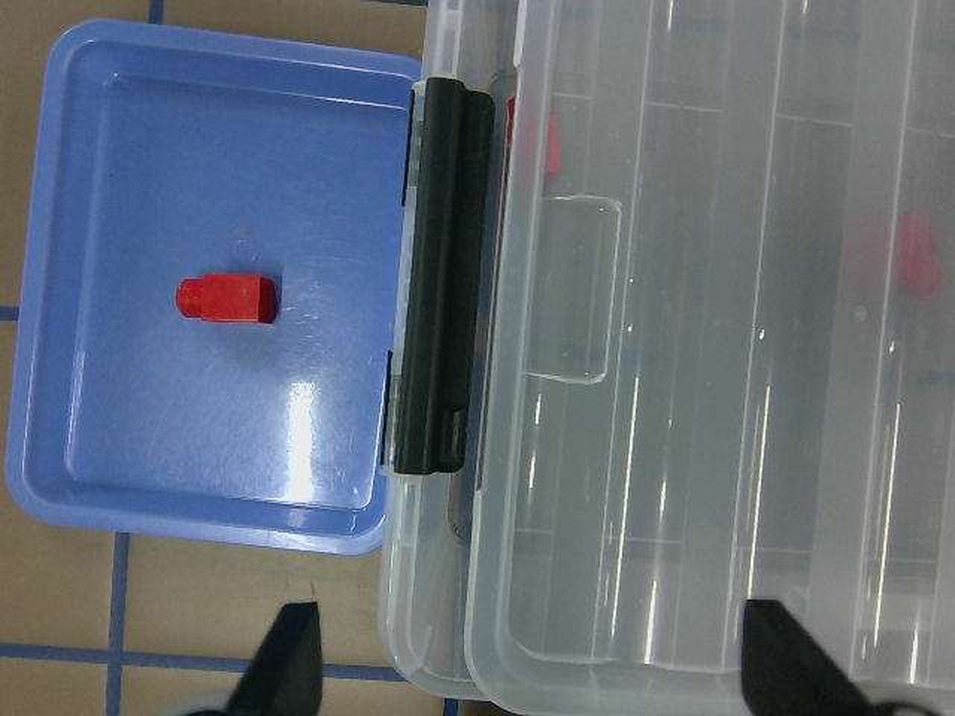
Q: How far is the blue tray near (200, 152) from the end effector fingertips in meters?
A: 0.429
